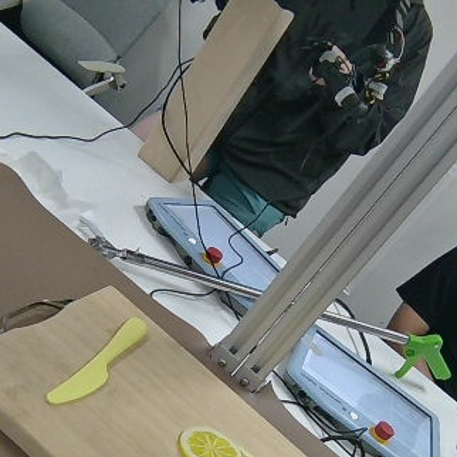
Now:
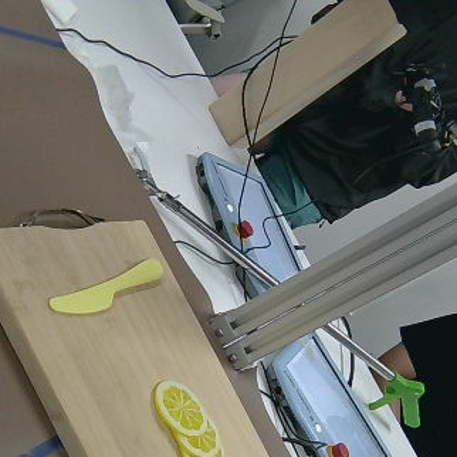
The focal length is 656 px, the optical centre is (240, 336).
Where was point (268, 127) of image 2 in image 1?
[200, 151]
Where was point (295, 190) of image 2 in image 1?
[249, 199]
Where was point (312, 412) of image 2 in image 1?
[343, 402]
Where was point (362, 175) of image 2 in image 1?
[306, 161]
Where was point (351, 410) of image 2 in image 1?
[379, 386]
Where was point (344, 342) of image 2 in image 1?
[348, 325]
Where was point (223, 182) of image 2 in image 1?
[177, 219]
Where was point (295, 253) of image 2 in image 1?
[270, 258]
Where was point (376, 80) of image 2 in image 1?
[284, 68]
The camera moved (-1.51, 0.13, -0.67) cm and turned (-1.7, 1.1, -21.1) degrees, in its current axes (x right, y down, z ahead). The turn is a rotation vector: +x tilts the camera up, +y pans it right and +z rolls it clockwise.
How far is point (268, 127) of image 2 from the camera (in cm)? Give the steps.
In image 1: (200, 151)
Lens distortion: small
Without the rotation = (200, 151) rotated by (1.7, -1.1, 21.1) degrees = (261, 126)
Disparity in x = 261 - 268 = -7 px, too small to triangulate
Depth ≈ 135.5 cm
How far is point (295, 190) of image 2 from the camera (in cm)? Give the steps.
In image 1: (249, 199)
Lens distortion: small
Without the rotation = (249, 199) rotated by (1.7, -1.1, 21.1) degrees = (289, 189)
Disparity in x = 289 - 295 = -6 px, too small to triangulate
Depth ≈ 167.7 cm
